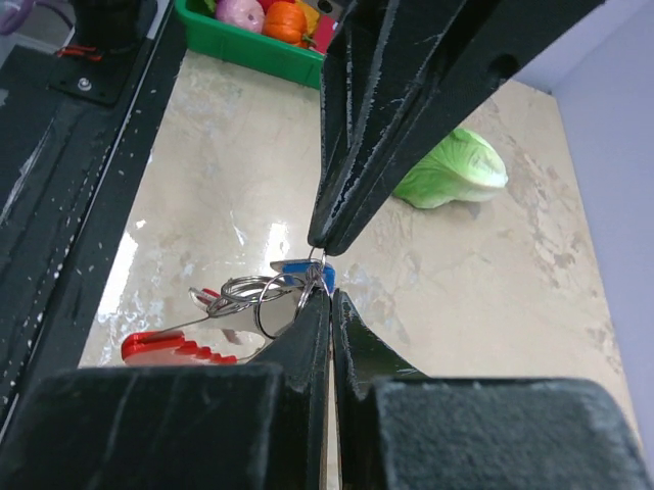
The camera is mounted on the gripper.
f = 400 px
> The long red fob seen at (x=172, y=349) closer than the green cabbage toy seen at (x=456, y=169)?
yes
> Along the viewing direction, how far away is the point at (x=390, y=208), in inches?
It's about 22.1 inches away.
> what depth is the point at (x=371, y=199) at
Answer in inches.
That's 5.3 inches.
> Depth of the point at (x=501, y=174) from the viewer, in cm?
Estimated at 55.7 centimetres.
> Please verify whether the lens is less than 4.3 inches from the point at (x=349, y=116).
no
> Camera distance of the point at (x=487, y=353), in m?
I'd estimate 0.520 metres.
